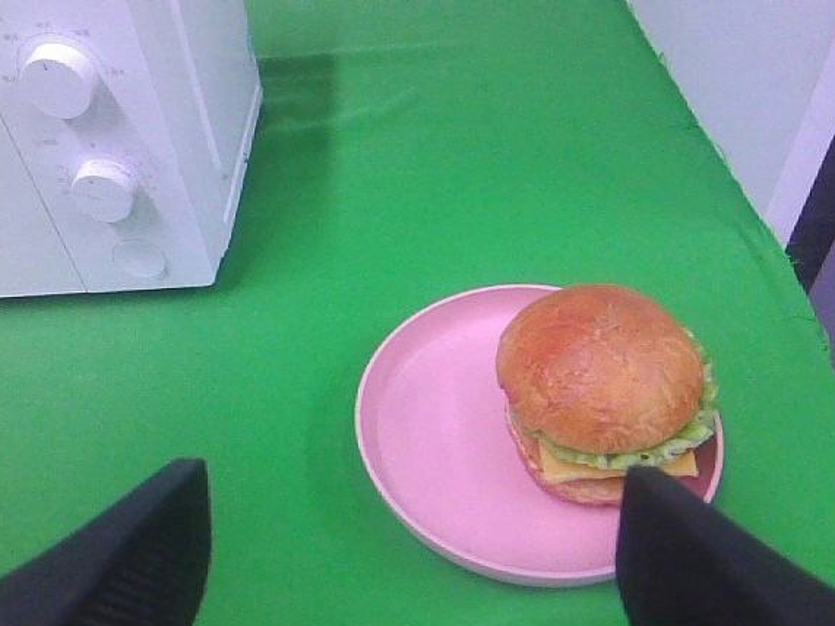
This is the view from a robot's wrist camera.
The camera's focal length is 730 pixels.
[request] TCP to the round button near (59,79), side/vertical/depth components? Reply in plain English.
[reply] Move the gripper 18.8 cm left, 5.3 cm up and 32.3 cm forward.
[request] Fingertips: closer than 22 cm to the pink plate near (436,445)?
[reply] no
